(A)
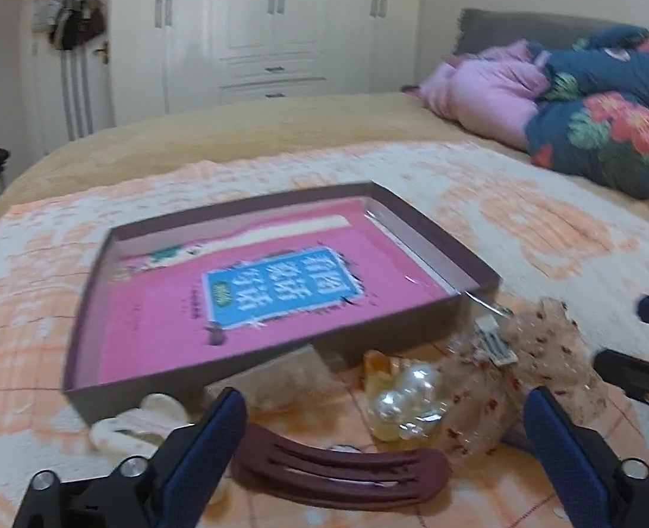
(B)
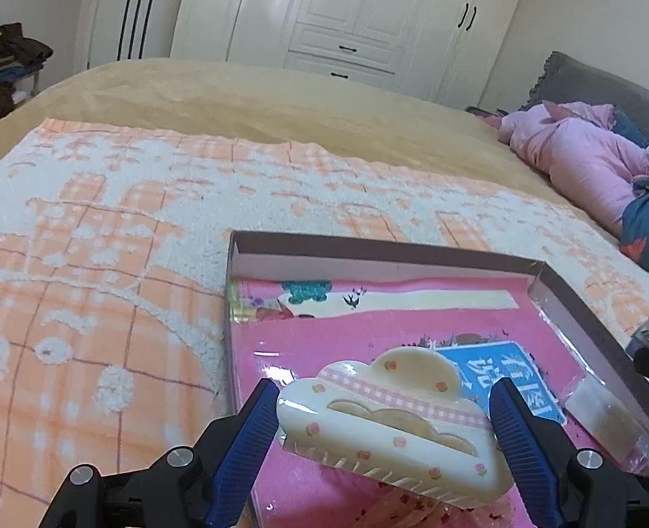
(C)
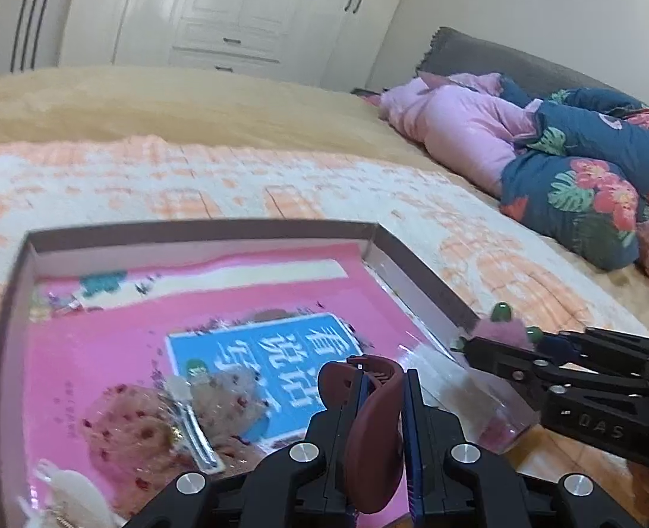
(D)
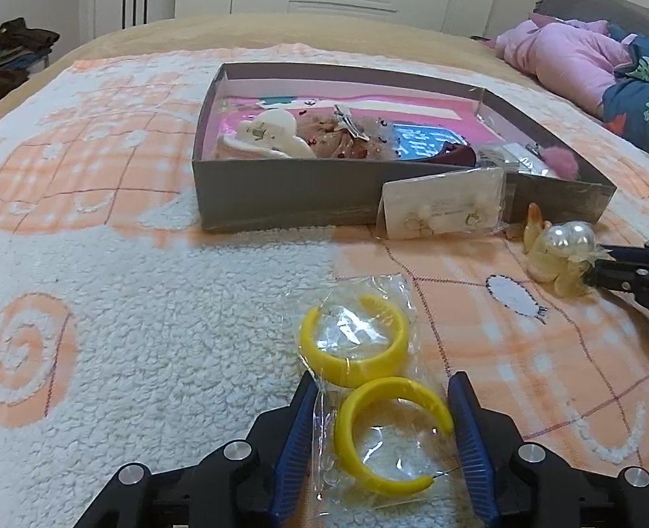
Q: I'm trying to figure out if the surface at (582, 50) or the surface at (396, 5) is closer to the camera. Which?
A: surface at (582, 50)
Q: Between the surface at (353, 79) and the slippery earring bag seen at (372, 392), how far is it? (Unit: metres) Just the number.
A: 0.346
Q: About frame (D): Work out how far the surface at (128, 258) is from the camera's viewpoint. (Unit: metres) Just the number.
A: 0.159
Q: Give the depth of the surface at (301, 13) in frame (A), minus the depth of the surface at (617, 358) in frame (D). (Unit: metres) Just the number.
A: 2.118
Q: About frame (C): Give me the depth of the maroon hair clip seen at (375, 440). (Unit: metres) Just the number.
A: 0.080
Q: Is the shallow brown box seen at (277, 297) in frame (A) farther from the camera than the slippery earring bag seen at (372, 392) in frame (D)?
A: Yes
